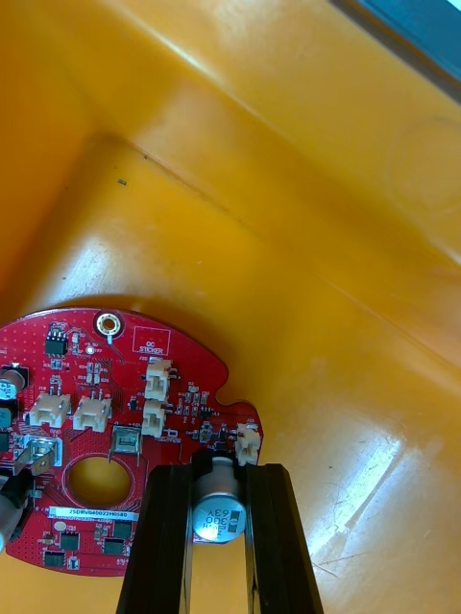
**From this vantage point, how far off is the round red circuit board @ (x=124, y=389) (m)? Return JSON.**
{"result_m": 0.103}

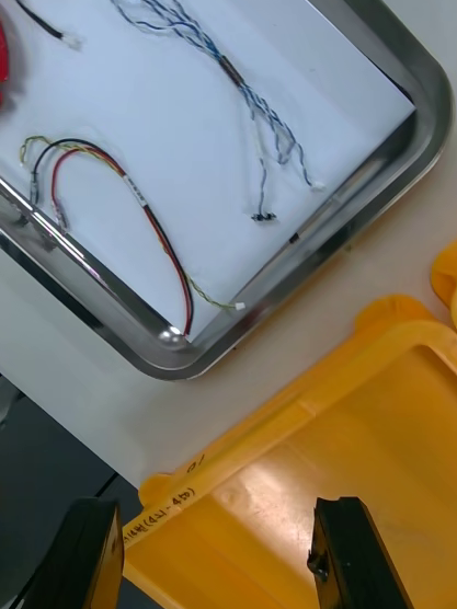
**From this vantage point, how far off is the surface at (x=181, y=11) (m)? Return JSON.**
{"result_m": 0.251}

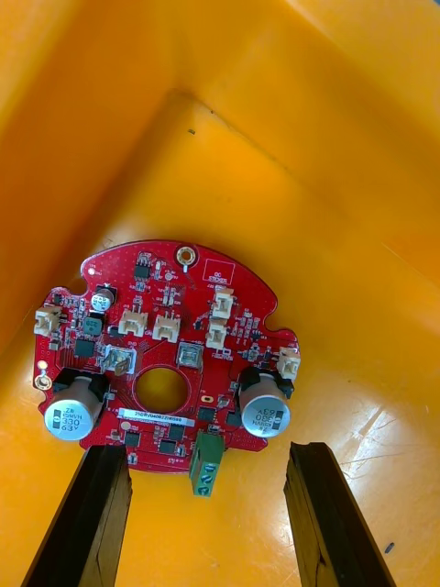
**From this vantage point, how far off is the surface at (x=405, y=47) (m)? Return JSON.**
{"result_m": 0.061}

